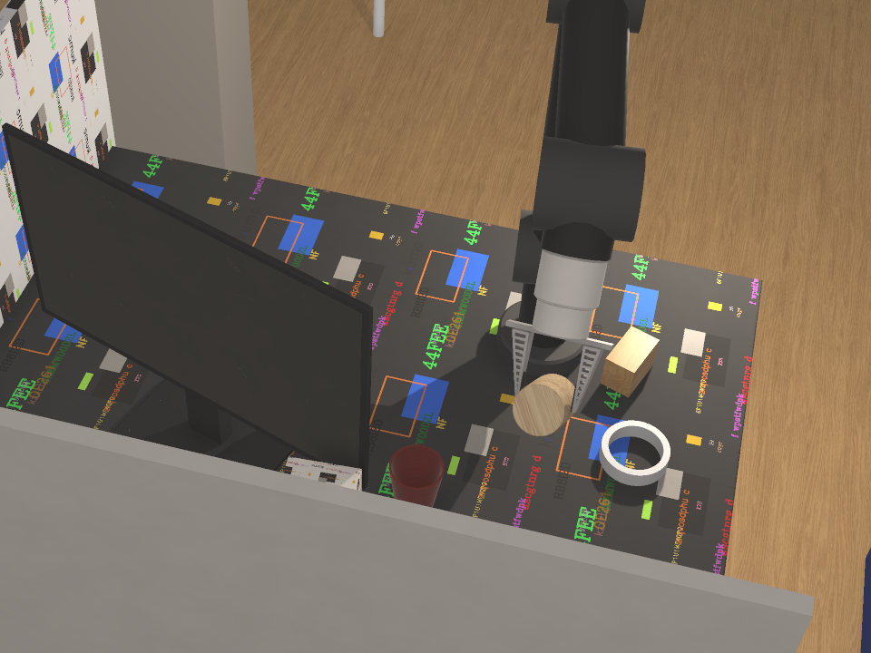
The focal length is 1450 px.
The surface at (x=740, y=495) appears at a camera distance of 2.79 m.
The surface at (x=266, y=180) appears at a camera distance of 2.35 m.
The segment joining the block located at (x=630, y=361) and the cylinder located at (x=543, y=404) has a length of 0.51 m.
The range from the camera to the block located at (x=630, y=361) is 2.05 m.
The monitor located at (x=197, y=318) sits 1.78 m from the camera.
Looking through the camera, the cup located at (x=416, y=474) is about 1.93 m away.
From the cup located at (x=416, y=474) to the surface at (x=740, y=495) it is 1.06 m.
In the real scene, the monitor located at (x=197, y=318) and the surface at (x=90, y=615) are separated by 0.40 m, point to point.
